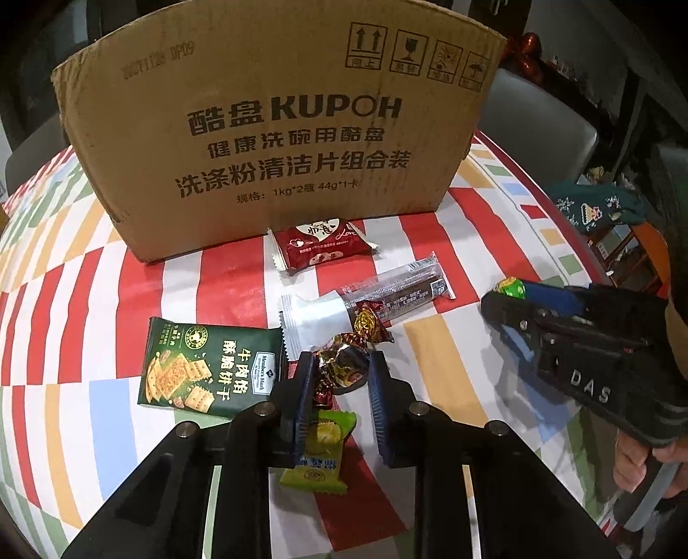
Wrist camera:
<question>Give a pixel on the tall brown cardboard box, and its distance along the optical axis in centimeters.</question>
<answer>(275,128), 10 cm</answer>
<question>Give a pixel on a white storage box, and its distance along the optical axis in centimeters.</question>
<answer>I can't answer that: there isn't a white storage box in the photo.</answer>
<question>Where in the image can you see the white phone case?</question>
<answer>No white phone case in view, so I can't say.</answer>
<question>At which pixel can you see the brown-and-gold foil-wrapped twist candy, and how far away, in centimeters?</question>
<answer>(346,369), 11 cm</answer>
